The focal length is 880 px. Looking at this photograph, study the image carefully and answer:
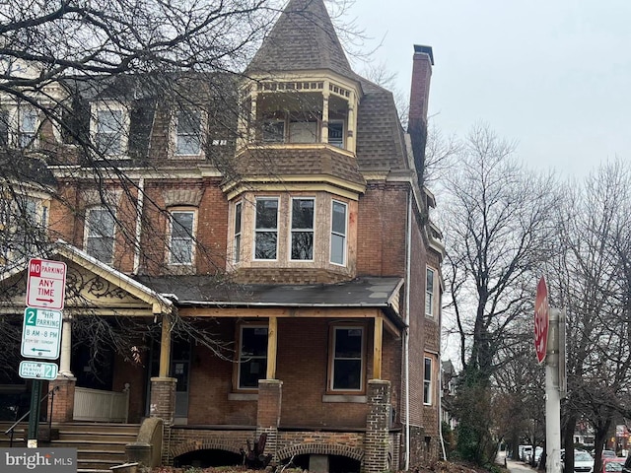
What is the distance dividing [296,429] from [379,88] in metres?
10.5

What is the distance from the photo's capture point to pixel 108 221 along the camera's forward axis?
17.5 m

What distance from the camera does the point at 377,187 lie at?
23.3 m

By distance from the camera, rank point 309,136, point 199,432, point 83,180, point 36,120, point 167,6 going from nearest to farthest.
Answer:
point 167,6 → point 83,180 → point 36,120 → point 199,432 → point 309,136

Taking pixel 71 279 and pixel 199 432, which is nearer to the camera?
pixel 71 279

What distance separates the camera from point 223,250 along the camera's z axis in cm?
2303

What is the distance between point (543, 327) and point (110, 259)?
55.5 feet

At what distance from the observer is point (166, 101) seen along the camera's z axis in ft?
33.9

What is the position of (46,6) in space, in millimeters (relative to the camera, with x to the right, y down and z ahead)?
(-3073, -2633, 10102)

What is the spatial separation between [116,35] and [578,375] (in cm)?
2273

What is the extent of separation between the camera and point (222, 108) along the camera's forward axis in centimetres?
1048

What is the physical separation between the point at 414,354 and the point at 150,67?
16650 mm

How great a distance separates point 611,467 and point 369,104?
57.7 ft

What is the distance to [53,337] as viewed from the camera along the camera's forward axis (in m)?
6.69

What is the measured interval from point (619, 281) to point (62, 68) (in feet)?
79.4

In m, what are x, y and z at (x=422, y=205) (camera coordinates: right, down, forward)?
(3.27, -0.95, 26.98)

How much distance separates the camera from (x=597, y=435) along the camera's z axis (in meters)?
35.2

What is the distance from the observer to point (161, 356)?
2023 cm

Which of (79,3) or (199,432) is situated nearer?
(79,3)

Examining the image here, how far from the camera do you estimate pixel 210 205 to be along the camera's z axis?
2378 centimetres

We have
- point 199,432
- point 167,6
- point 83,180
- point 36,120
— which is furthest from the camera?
point 199,432

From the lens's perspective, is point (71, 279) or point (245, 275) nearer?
point (71, 279)

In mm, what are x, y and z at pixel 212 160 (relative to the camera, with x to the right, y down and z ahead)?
(-1240, -920, 10633)
